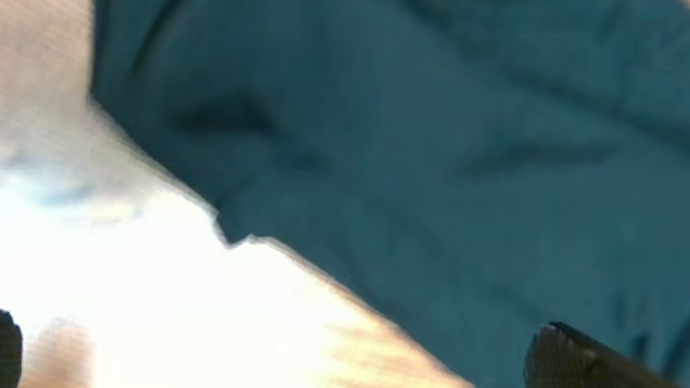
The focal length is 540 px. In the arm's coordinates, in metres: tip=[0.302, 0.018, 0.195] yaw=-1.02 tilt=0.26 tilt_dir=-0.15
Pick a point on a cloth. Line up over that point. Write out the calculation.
Cloth: pixel (458, 136)
Where the gripper would land: (210, 119)
Offset right in the picture ≈ 0.146 m
Offset up in the picture ≈ -0.013 m
Picture right, in the arm's axes = (cos(yaw), sin(yaw)) = (cos(-1.02), sin(-1.02)) = (0.523, -0.852)
Picture up, in the arm's axes = (-sin(yaw), cos(yaw)) = (0.852, 0.523)
Move = offset right × picture right + offset up × picture up = 0.146 × (0.523, -0.852) + (-0.013) × (0.852, 0.523) = (0.065, -0.131) m
New position = tip + move = (0.302, 0.018) + (0.065, -0.131) = (0.367, -0.113) m
Distance to move = √(0.065² + (-0.131)²) = 0.146 m
Lined up before the move (within 0.02 m)? 0.146 ≥ 0.02, so no
